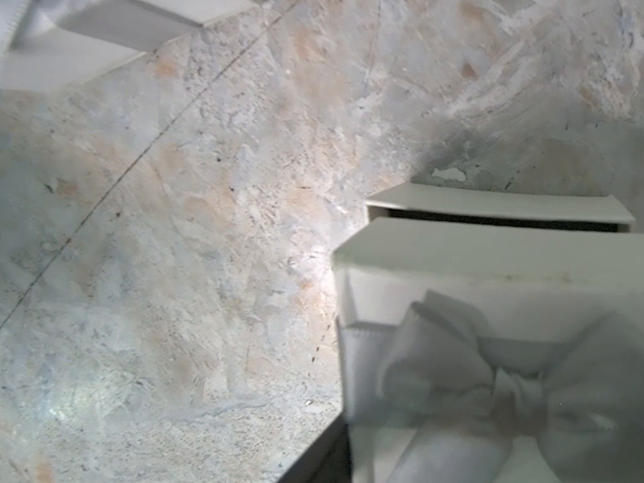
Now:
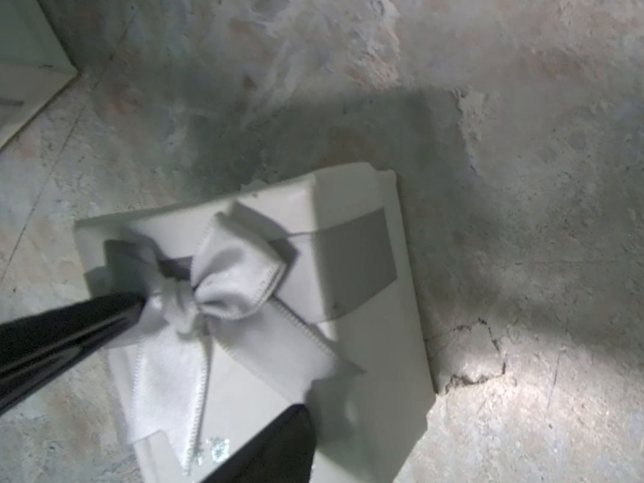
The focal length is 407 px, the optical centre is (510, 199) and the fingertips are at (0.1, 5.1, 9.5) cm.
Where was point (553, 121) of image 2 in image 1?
out of view
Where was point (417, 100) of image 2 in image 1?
[642, 136]
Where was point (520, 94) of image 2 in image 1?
out of view
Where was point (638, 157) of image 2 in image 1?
out of view
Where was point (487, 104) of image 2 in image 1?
out of view
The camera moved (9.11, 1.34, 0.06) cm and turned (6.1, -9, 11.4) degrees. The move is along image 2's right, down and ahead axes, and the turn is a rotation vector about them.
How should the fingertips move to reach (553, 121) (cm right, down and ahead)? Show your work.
Match in image 1: out of view, so can't triangulate
Depth ≈ 12.1 cm
Right of the camera ≈ 1.3 cm
Down from the camera ≈ -2.1 cm
Offset = (right, down, depth) - fingertips = (1.3, -2.1, 12.1) - (0.1, 5.1, 9.5) = (1.2, -7.2, 2.6) cm
Between the fingers? no
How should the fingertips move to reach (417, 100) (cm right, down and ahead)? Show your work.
Match in image 1: (642, 136)
Lens distortion: small
Corrected for the turn = (642, 136) rotated by (-6.1, 9, -11.4) degrees = (702, 145)
Disparity in x = 702 - 417 = 285 px
Pixels from centre = 702 - 510 = 192 px
Depth = (focal length * move right - pixels from centre * move ahead) / disparity = (407 * 9.11 - 192 * 0.06) / 285 = (3707.77 - 11.52) / 285 = 3696.25 / 285 = 13.0 cm
Right of the camera ≈ -3.0 cm
Down from the camera ≈ -2.9 cm
Offset = (right, down, depth) - fingertips = (-3.0, -2.9, 13.0) - (0.1, 5.1, 9.5) = (-3.1, -8.0, 3.5) cm
Between the fingers? no
